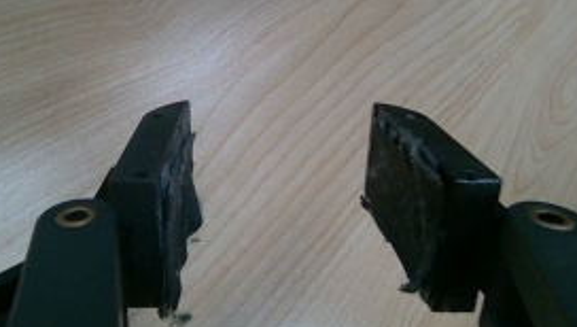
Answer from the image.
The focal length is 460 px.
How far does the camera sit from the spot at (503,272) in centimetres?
7.7
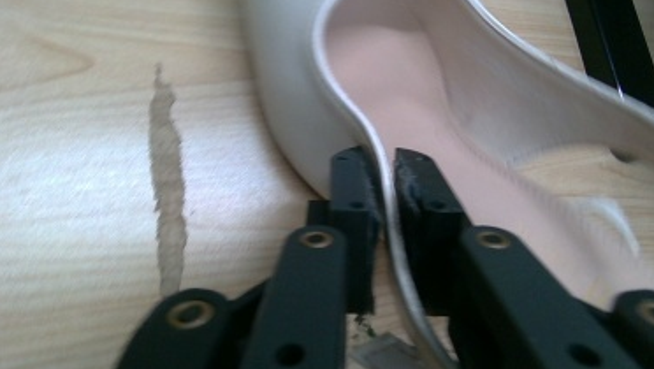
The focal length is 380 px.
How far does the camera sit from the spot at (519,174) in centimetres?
16.8
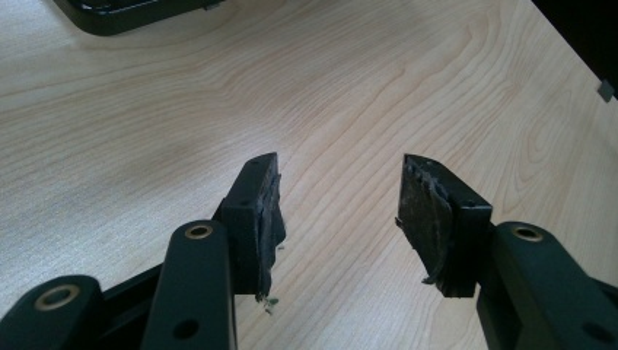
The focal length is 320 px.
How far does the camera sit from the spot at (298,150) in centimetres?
17.3
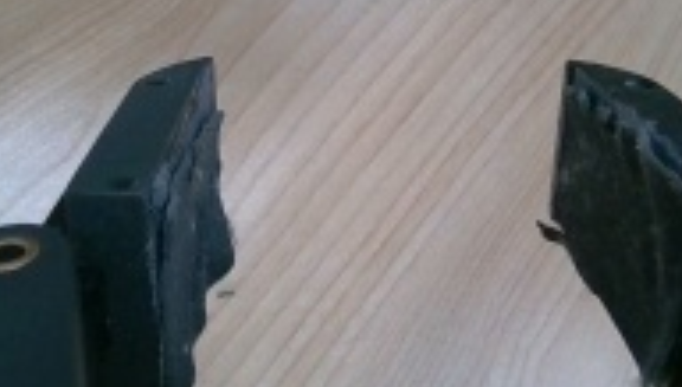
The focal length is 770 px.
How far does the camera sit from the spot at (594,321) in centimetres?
20.6
